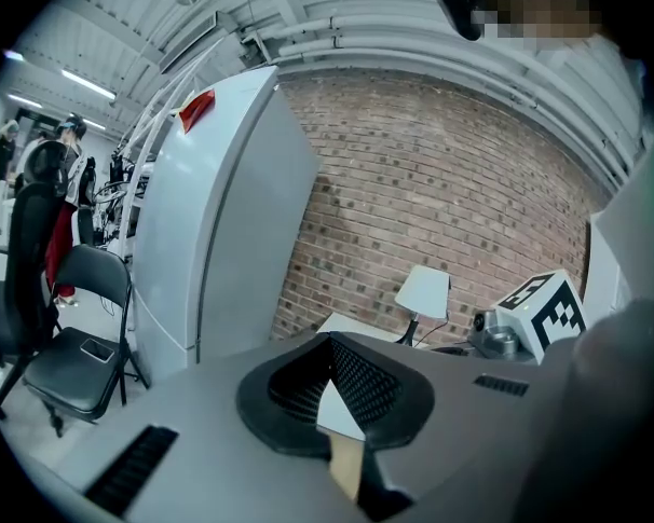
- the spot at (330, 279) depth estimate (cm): 86
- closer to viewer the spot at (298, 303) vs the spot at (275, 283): spot at (275, 283)
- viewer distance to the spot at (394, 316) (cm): 78
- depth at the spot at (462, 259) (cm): 69
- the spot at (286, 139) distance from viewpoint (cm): 48
